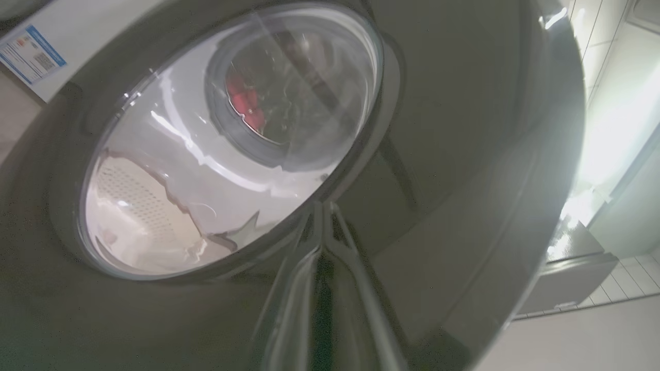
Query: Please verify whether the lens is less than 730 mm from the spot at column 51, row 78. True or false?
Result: true
